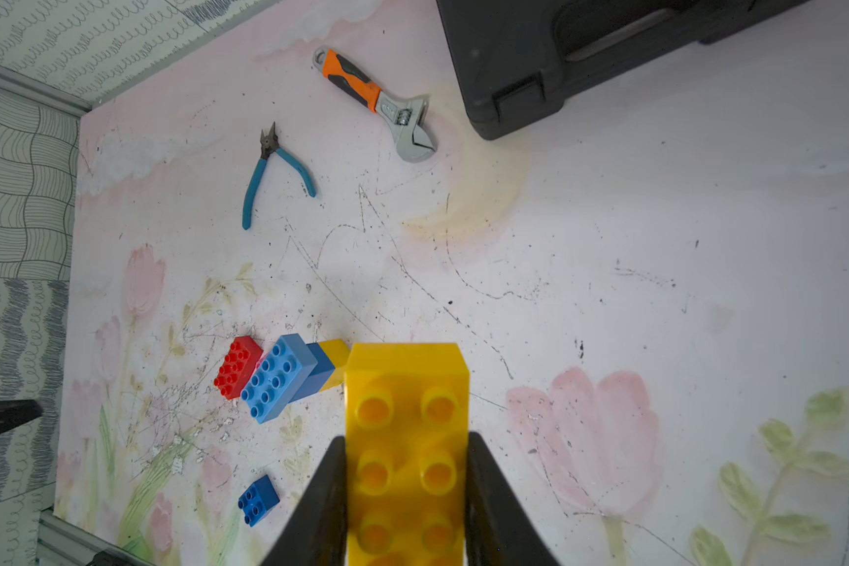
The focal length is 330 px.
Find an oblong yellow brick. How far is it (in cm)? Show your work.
Position in the image: (406, 385)
Opposite edges: (346, 455), (466, 455)
Size in the image = 466 − 346 = 120 px
Actual size ≈ 3.1 cm
Depth = focal length × actual size / size in the image = 330 × 3.1 / 120 = 8.5 cm
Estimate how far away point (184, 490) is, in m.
0.440
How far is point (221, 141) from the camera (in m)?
0.470
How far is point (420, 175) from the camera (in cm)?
33.1
